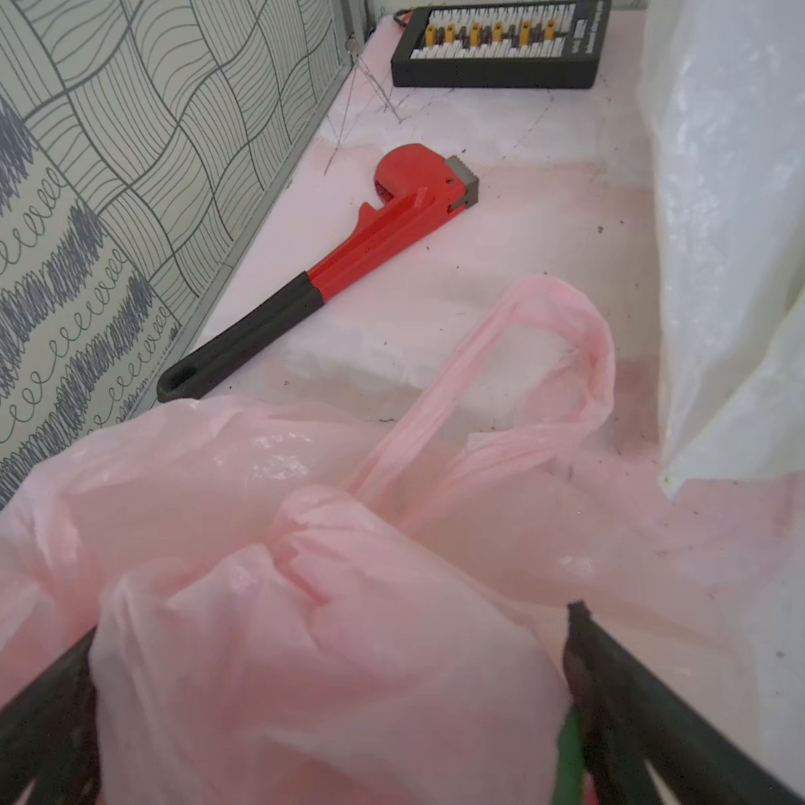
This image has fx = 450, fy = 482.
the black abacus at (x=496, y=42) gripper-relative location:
right by 11.0 cm, up by 15.1 cm, forward by 33.1 cm
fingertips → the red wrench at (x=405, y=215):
23.1 cm
